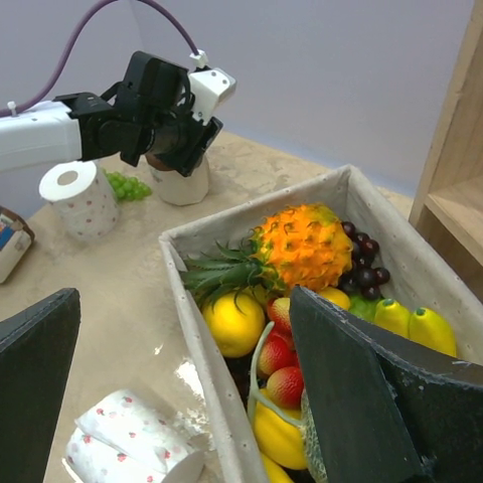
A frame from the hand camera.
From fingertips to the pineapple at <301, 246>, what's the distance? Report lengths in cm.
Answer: ~27.9 centimeters
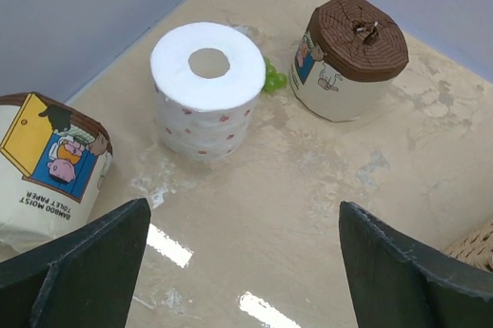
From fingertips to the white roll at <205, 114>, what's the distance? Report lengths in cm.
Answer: ~20.6 centimeters
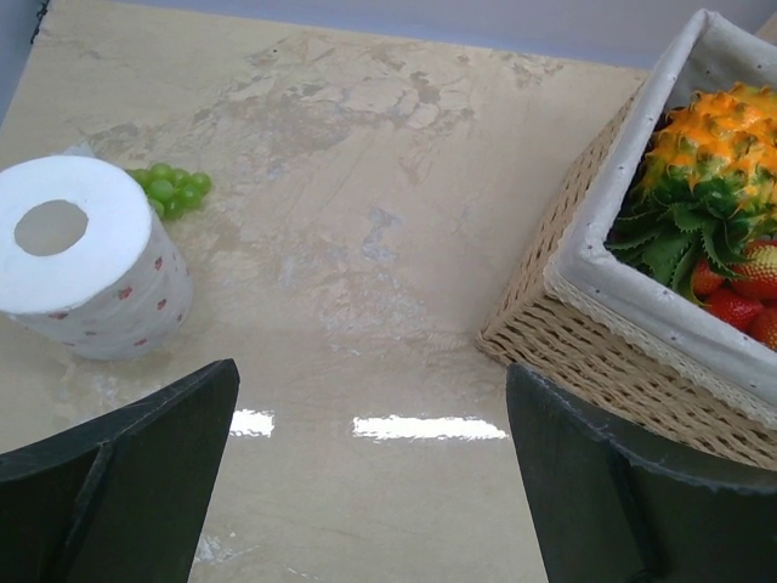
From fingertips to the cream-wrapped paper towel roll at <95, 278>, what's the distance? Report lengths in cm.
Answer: ~21.1 centimeters
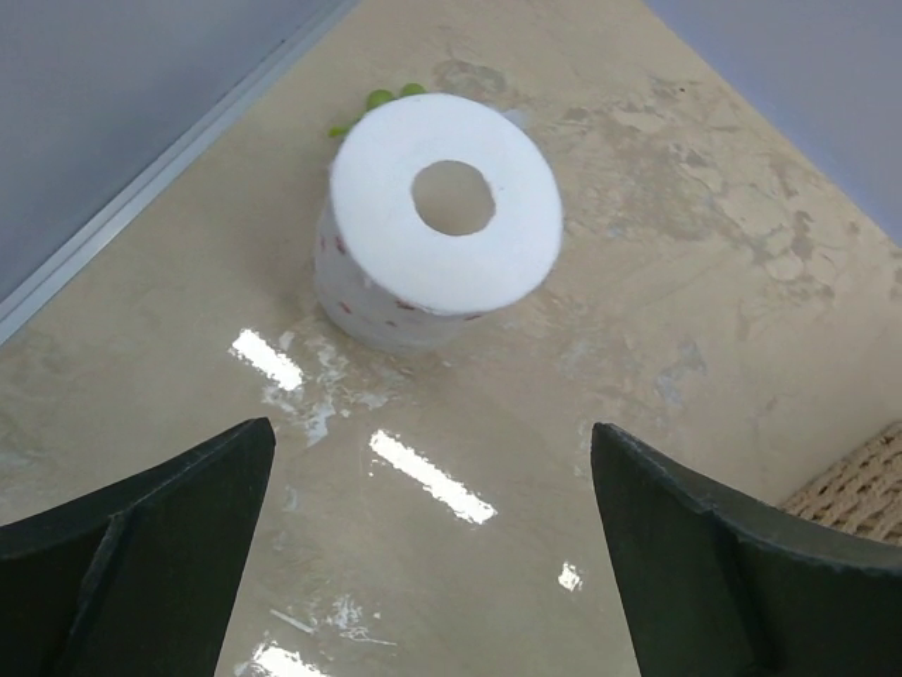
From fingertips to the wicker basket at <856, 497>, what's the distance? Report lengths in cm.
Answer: ~38.0 centimeters
